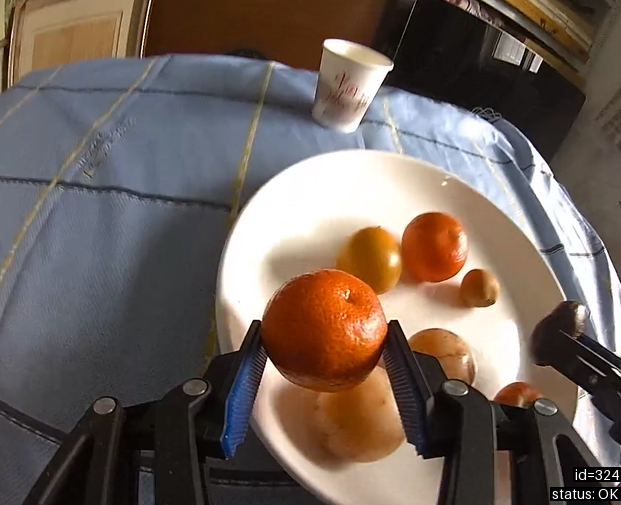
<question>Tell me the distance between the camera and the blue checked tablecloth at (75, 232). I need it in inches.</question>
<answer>6.6 inches</answer>
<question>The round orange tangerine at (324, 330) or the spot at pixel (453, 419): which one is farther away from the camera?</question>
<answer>the round orange tangerine at (324, 330)</answer>
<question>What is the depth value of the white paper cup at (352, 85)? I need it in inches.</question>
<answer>10.5 inches</answer>
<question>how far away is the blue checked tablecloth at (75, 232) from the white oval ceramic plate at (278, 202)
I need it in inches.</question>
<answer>5.6 inches</answer>
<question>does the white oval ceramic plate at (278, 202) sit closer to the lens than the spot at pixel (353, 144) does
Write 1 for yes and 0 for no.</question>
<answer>1</answer>
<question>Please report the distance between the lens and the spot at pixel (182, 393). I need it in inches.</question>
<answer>2.9 inches</answer>
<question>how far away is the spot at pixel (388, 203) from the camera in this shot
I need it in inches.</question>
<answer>9.3 inches</answer>
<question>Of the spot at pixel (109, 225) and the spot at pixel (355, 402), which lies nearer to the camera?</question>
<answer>the spot at pixel (355, 402)</answer>
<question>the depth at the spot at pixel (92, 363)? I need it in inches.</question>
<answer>5.0 inches</answer>
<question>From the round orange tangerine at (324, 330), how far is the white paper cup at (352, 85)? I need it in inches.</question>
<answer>9.9 inches</answer>
